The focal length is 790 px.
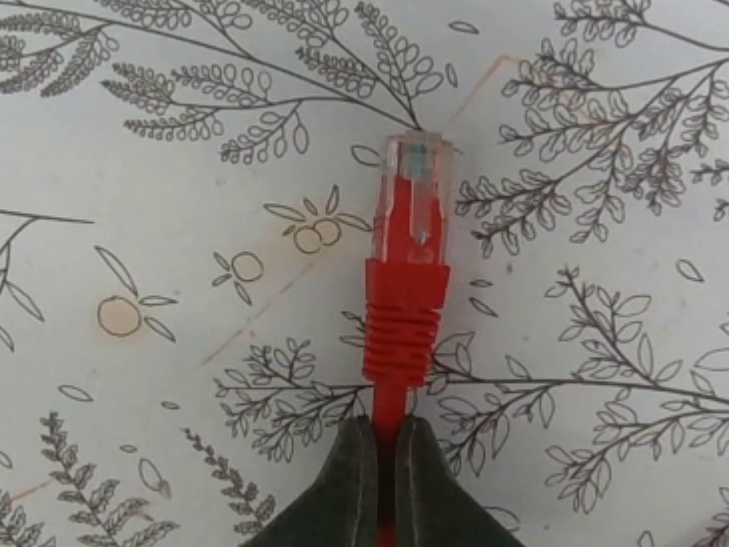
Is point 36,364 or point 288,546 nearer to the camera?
point 288,546

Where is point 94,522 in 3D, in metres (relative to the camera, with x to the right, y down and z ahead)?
(-0.056, 0.052, 0.162)

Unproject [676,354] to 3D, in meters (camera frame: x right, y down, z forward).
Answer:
(0.057, 0.015, 0.141)

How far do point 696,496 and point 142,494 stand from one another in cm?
11.0

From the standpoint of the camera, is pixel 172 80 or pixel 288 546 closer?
pixel 288 546

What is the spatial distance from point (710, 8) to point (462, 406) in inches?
3.20

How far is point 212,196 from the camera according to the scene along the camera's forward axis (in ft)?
0.482

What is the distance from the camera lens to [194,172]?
14.7 cm

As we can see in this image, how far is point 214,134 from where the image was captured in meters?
0.145

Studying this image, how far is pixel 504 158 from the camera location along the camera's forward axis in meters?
0.140

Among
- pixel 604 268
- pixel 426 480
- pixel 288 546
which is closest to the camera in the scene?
pixel 288 546

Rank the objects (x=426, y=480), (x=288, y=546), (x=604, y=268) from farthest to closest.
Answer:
1. (x=604, y=268)
2. (x=426, y=480)
3. (x=288, y=546)

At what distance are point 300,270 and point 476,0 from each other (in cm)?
5.6

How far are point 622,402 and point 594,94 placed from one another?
56mm

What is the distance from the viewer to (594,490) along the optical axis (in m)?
0.148

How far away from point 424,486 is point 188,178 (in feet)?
0.243

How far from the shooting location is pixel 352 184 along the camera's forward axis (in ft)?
0.471

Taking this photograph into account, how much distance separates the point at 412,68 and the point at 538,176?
2.9 centimetres

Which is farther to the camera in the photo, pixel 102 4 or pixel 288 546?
pixel 102 4

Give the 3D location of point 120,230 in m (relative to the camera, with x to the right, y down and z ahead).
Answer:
(-0.046, -0.008, 0.150)

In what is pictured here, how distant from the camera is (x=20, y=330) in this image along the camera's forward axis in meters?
0.156

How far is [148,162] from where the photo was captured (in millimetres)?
147

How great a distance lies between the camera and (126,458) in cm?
15.8
